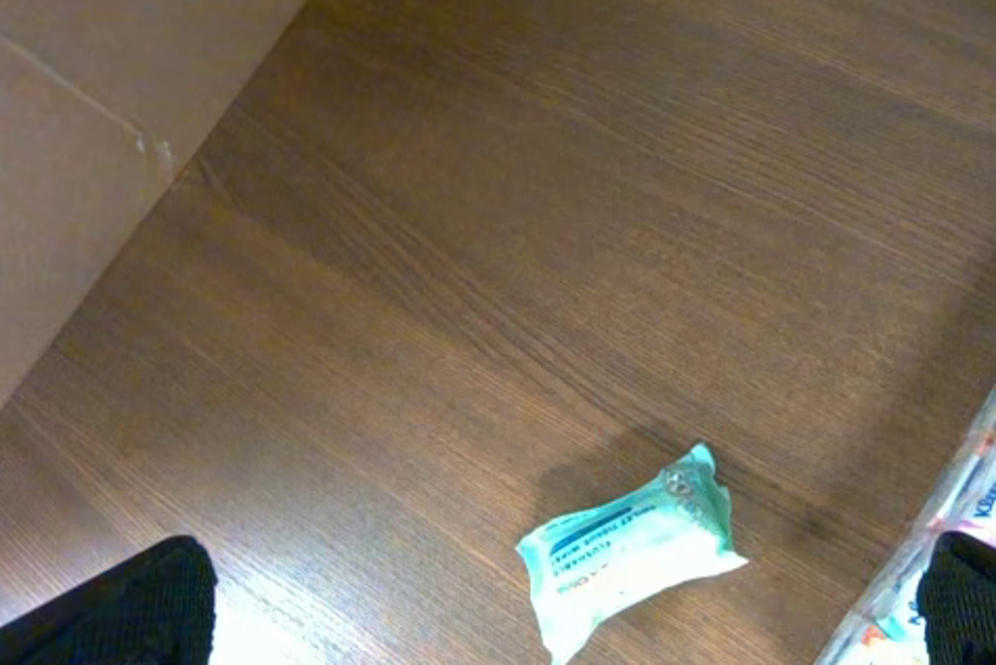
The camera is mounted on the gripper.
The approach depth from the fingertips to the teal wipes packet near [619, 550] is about 185 millimeters.
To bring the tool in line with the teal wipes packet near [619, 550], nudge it right.
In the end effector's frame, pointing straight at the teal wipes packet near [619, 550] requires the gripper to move down.
